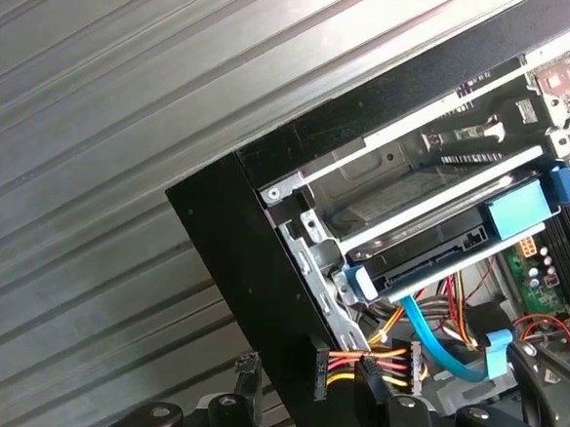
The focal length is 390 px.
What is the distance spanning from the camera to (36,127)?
0.334 meters

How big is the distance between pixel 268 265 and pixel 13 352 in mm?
335

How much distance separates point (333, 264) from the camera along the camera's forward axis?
0.635 ft

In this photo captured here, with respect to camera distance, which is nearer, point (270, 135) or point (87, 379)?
point (270, 135)

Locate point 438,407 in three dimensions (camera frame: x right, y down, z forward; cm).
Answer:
(12.4, 15.7, 30.7)

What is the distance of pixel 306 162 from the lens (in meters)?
0.165

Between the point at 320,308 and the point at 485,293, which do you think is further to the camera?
the point at 485,293

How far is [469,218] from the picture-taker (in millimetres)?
189

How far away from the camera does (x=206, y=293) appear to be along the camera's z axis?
0.352 metres

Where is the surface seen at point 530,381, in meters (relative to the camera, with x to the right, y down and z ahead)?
(0.170, 0.117, 0.263)

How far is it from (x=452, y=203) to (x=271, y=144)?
0.313ft

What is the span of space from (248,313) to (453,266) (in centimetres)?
10.5

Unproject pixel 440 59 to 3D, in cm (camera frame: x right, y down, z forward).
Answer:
(6.4, -6.3, 15.9)

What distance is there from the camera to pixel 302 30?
32.4cm

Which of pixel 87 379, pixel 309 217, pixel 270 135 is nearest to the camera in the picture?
pixel 270 135

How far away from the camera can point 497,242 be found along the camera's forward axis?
0.633 feet

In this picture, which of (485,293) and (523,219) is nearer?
(523,219)

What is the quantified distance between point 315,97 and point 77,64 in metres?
0.205

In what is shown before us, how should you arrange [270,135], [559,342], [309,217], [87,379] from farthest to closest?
[87,379] → [559,342] → [309,217] → [270,135]

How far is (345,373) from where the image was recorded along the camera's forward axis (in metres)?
0.168

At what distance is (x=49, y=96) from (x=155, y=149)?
102 millimetres

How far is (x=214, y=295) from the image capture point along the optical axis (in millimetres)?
353

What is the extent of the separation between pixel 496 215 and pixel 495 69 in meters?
0.066
